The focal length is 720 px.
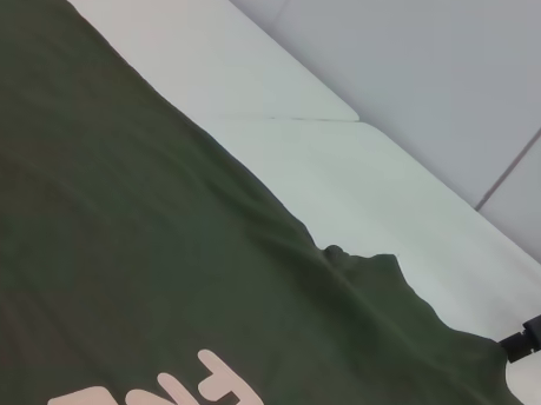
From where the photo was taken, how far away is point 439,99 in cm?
85.4

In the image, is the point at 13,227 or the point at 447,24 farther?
the point at 447,24

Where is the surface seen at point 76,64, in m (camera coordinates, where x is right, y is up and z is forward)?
(-0.154, 0.110, 0.579)

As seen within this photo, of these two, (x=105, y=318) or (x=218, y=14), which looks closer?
(x=105, y=318)

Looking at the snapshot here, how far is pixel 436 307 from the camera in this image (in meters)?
0.57

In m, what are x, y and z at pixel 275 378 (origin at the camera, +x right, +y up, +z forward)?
(0.003, -0.097, 0.396)

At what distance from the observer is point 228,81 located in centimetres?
74.5

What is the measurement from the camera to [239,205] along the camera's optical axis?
530mm

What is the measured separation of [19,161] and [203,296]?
0.13 meters

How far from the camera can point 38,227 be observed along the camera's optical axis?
39.1cm

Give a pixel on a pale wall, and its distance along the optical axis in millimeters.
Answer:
[454,20], 829 millimeters

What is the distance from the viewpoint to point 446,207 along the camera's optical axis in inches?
31.36

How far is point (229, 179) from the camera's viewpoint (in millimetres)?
555

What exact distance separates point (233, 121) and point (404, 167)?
0.843 feet

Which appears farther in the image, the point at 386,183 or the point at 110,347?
the point at 386,183

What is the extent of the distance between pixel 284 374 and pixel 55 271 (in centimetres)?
13.6

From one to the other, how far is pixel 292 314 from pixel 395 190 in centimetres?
33.2

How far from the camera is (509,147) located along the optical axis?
0.81m
